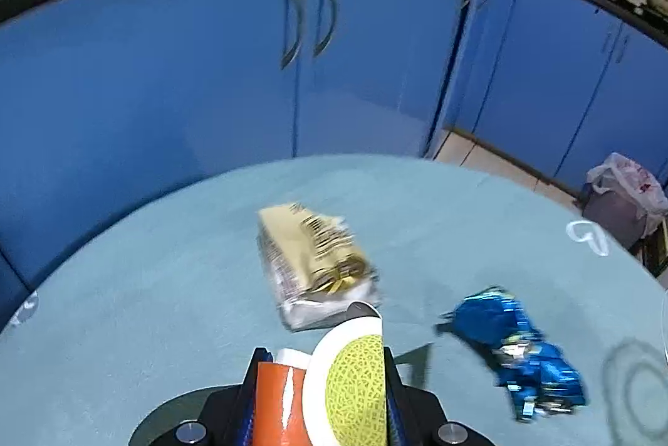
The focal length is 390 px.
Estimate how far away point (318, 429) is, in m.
0.09
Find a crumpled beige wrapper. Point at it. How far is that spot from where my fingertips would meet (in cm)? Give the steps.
Where the fingertips would meet: at (322, 370), depth ≈ 13.1 cm
Crumpled beige wrapper: at (314, 266), depth ≈ 20.3 cm
Forward = object depth − fingertip depth = 20.3 − 13.1 = 7.2 cm
Right of the fingertips ≈ -0.4 cm
Down from the fingertips ≈ -3.7 cm
Distance = √(forward² + right² + down²) = √(7.2² + (-0.4)² + (-3.7)²) = 8.1 cm
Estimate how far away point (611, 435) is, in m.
0.17
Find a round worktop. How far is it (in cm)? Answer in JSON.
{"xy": [104, 344], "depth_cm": 18.9}
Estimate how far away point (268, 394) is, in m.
0.09
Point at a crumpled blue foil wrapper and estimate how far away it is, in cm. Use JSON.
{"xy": [518, 357], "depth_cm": 17.6}
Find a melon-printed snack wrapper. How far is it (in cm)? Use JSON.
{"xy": [343, 432], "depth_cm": 8.5}
